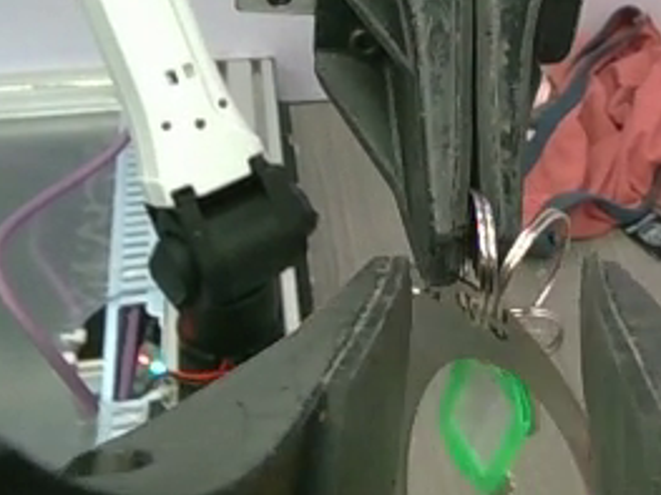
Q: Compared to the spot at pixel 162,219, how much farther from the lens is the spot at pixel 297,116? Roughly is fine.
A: 27 cm
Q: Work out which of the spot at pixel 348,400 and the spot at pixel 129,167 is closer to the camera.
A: The spot at pixel 348,400
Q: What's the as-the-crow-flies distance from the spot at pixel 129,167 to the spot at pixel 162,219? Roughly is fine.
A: 24 cm
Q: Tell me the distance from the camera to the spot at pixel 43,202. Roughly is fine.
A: 77 cm
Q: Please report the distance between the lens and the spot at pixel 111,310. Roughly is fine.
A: 71 cm
